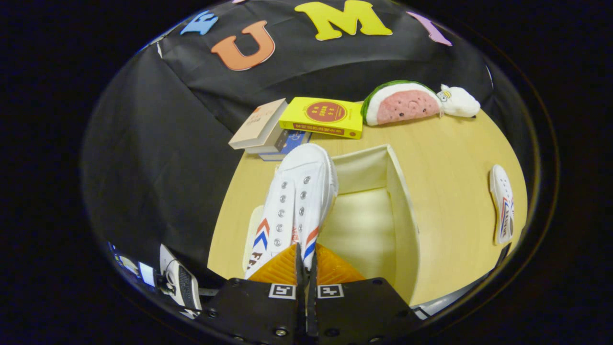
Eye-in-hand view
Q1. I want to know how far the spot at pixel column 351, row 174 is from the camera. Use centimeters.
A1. It's roughly 26.2 centimeters from the lens.

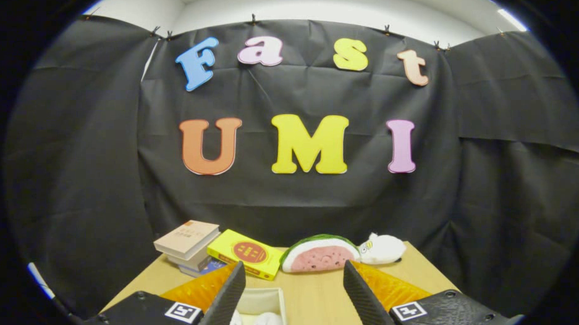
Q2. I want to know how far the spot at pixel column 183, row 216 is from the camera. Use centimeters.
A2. It's roughly 92.5 centimeters from the lens.

